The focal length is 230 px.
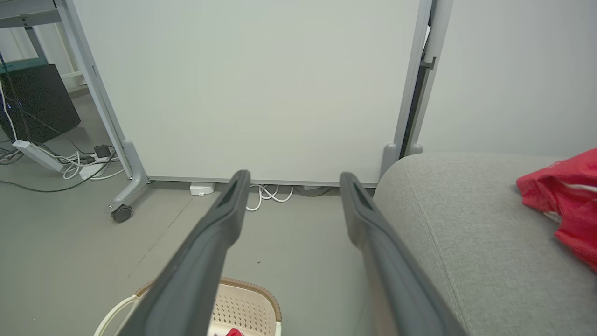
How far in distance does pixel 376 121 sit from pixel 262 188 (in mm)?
500

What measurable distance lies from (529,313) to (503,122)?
26.10 inches

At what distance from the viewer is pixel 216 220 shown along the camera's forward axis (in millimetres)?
78

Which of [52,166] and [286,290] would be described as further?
[52,166]

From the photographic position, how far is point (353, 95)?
668 mm

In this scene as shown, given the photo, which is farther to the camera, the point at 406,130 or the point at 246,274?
the point at 406,130

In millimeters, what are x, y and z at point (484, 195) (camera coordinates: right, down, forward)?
(274, 40, 322)

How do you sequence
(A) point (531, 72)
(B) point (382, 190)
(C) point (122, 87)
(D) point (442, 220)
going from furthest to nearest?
(C) point (122, 87) → (A) point (531, 72) → (B) point (382, 190) → (D) point (442, 220)

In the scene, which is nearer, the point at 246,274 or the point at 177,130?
the point at 246,274

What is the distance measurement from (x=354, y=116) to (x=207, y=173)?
0.58 meters

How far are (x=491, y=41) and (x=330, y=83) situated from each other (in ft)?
1.36

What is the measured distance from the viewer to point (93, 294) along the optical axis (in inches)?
22.77

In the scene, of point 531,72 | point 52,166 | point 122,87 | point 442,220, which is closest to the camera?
point 442,220

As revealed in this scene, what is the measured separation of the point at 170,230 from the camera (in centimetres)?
76.6

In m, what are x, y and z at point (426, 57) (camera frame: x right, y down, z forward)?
(0.350, -0.296, 0.595)

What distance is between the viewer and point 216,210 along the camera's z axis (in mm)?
84

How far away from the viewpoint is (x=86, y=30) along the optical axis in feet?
2.12

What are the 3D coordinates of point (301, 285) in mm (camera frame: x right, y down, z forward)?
(14, 307, 592)

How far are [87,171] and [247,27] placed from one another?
43.36 inches

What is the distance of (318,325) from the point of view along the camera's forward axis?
0.51m

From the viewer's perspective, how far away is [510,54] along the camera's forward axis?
1.809 ft

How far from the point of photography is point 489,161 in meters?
0.41

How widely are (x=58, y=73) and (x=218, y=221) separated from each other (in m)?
2.45
